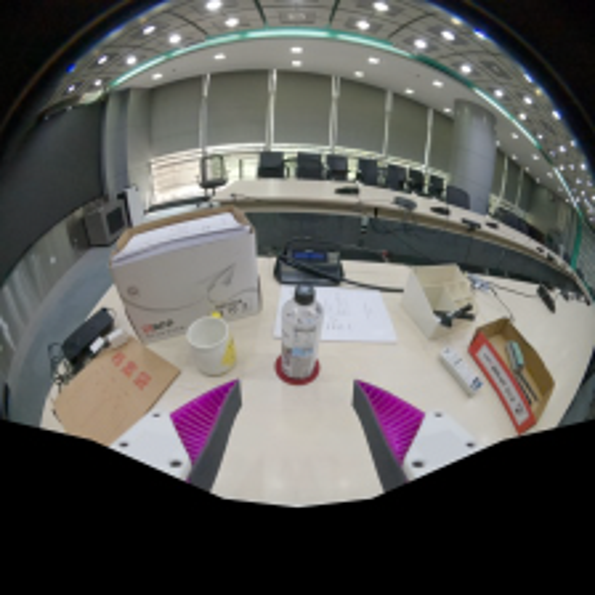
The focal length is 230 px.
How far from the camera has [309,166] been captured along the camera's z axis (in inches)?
153.15

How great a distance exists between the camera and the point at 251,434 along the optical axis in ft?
1.096

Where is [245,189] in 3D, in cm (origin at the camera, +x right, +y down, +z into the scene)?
(-46.1, -92.1, 182.6)

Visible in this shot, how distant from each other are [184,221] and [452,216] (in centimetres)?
227.0

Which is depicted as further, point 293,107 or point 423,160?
point 423,160

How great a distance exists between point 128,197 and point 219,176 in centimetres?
185.2

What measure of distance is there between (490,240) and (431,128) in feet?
15.717

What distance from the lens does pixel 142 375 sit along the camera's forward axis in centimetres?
38.7

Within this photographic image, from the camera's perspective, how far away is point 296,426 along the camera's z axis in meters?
0.352

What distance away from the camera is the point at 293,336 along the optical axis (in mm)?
346

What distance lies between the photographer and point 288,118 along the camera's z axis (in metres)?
3.744

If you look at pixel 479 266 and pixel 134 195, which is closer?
pixel 479 266

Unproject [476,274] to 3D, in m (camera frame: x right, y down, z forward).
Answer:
(0.827, -0.099, 0.837)

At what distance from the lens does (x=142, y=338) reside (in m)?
0.445

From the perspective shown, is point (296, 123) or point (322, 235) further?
point (296, 123)

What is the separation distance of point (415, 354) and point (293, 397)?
0.302m

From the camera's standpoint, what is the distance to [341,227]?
1988 mm

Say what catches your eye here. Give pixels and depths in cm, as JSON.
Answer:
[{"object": "red coaster", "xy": [298, 381], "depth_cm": 42.7}, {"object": "pale table", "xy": [320, 439], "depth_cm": 33.3}]
